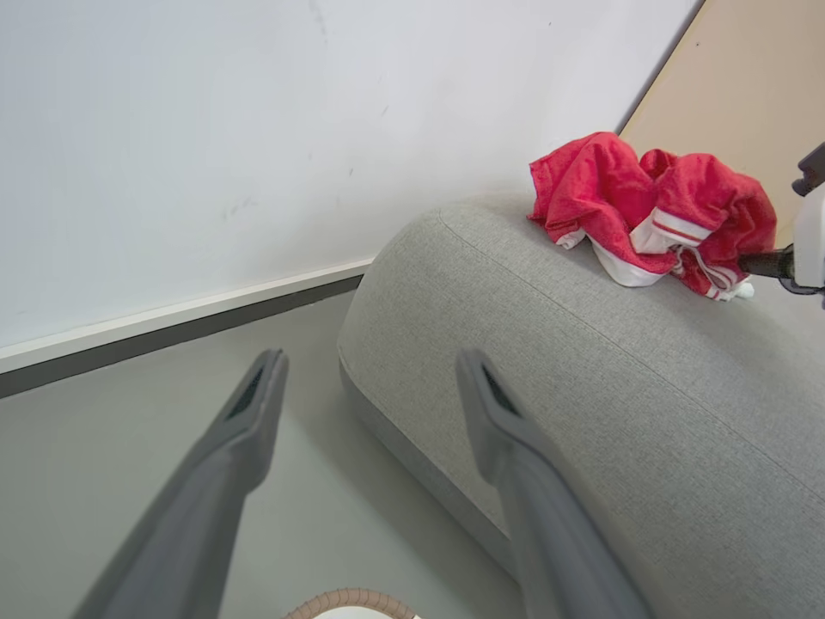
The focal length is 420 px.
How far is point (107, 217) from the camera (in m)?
0.424
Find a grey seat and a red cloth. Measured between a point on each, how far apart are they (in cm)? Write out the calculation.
Grey seat: at (702, 401), depth ≈ 32.0 cm
Red cloth: at (699, 209), depth ≈ 34.4 cm
Difference in the image plane ≈ 15.9 cm
Depth difference = 34.4 - 32.0 = 2.4 cm
Distance = sqrt(difference in the image plane^2 + depth difference^2) = sqrt(15.9^2 + 2.4^2) = 16.1 cm
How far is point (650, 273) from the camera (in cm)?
37.8
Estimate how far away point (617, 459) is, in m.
0.337
